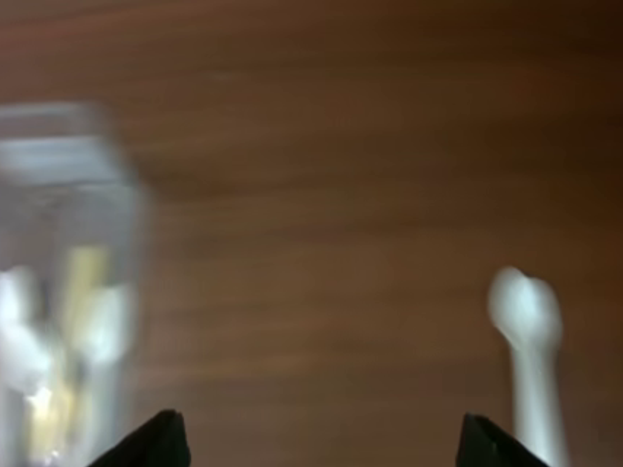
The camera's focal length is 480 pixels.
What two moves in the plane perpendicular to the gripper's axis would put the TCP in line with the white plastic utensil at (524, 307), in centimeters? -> 15.1 cm right, 10.7 cm down.
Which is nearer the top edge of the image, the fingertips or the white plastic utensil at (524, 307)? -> The white plastic utensil at (524, 307).
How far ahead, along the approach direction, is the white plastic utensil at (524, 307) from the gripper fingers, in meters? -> 0.237 m.
